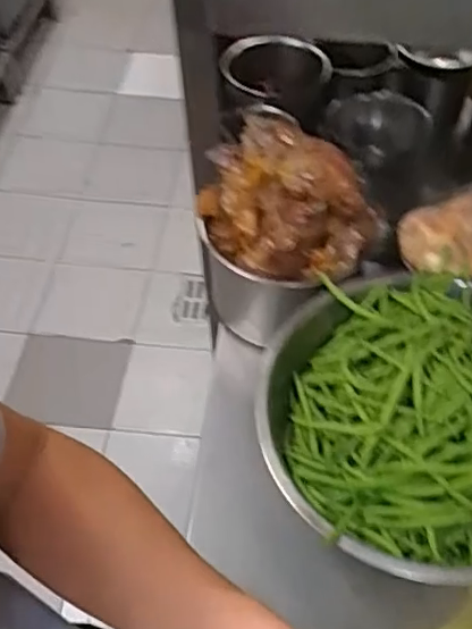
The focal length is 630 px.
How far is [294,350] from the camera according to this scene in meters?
0.631

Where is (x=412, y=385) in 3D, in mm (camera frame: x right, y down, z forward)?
(150, 64, 523)

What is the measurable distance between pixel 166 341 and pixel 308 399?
1462mm

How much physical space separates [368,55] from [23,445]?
2.939ft

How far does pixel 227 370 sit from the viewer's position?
2.531 ft

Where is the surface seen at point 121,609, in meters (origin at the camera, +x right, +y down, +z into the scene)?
(-0.066, 0.172, 0.342)

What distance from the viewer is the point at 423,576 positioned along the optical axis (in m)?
0.449

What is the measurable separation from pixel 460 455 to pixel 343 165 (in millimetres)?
329

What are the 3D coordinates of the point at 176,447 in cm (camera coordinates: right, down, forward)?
(-16.2, 38.2, 171.7)

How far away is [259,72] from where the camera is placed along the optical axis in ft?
3.975

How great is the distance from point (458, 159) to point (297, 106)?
0.287 m

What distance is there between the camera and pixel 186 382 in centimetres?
182.5

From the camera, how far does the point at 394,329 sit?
593mm

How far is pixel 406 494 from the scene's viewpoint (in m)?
0.484

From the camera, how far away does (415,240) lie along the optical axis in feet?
2.284

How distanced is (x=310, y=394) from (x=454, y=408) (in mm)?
144

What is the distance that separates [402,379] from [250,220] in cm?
26.4

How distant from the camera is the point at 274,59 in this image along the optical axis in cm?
117.6
